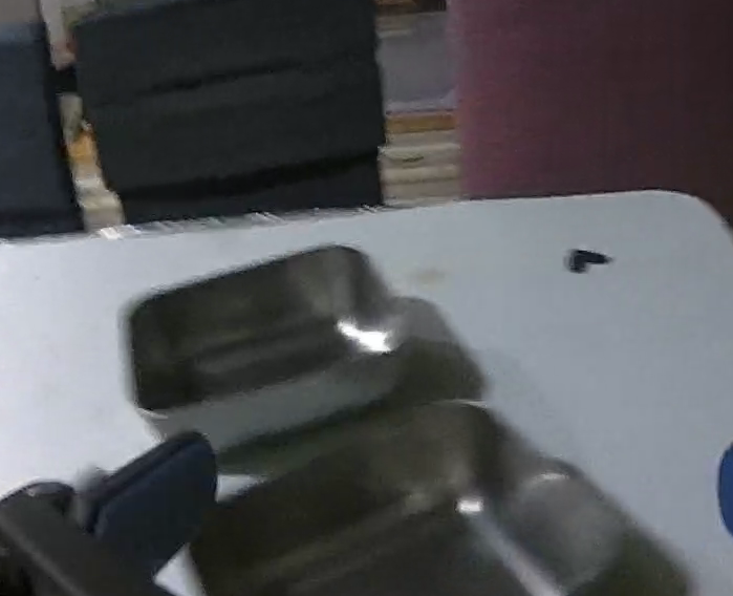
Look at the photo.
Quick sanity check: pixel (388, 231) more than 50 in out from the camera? no
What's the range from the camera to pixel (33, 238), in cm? It's 101.1 cm away.
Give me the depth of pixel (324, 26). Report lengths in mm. I'd estimate 900 mm.
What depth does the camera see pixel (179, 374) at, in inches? 16.0 in from the camera.
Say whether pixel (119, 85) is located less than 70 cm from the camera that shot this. no
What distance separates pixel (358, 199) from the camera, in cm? Estimated at 103.2 cm.
